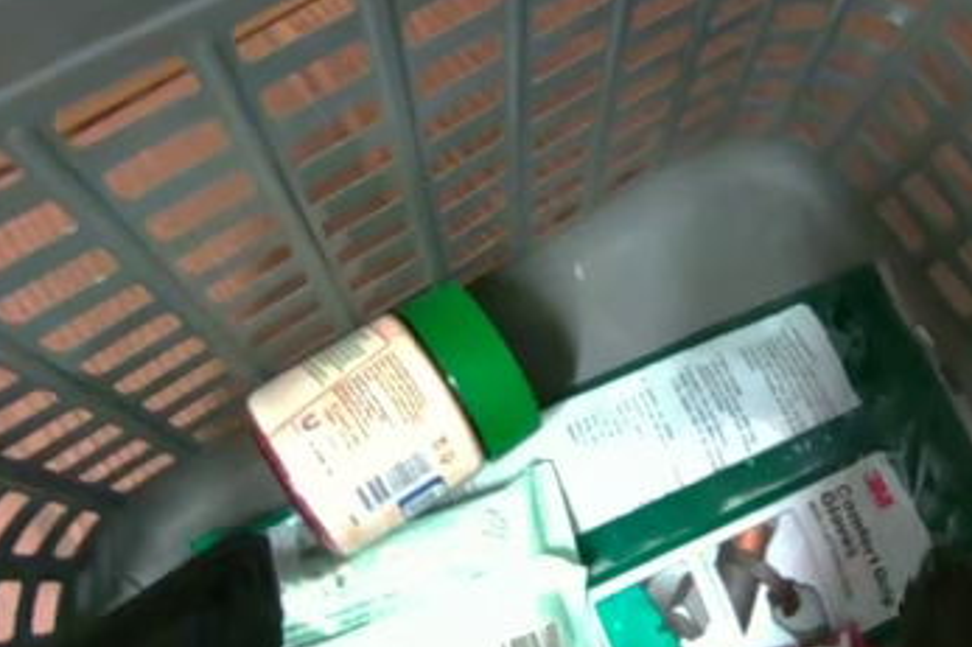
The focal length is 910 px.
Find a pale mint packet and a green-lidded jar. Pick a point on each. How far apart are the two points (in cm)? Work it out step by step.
Pale mint packet: at (441, 631), depth ≈ 30.7 cm
Green-lidded jar: at (385, 418), depth ≈ 29.6 cm
Difference across the image ≈ 7.6 cm
Depth difference = 30.7 − 29.6 = 1.1 cm
Straight-line distance = √(difference across the image² + depth difference²) = √(7.6² + 1.1²) = 7.7 cm
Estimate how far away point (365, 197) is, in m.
0.26
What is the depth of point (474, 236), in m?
0.33
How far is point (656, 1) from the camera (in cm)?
27.3
